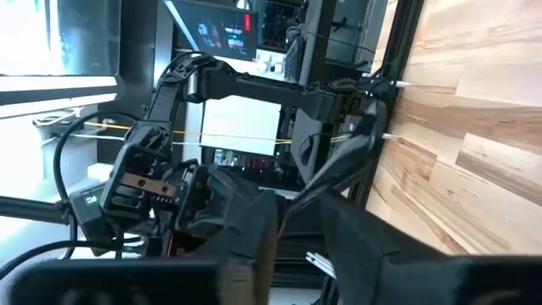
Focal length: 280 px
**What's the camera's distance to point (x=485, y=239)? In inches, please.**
12.1 in

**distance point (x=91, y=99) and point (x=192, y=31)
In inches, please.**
54.3 in

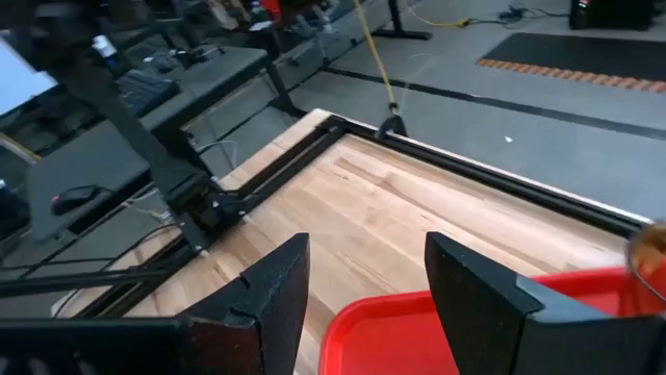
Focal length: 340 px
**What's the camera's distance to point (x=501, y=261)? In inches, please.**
18.3 in

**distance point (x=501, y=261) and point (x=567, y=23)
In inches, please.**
113.8 in

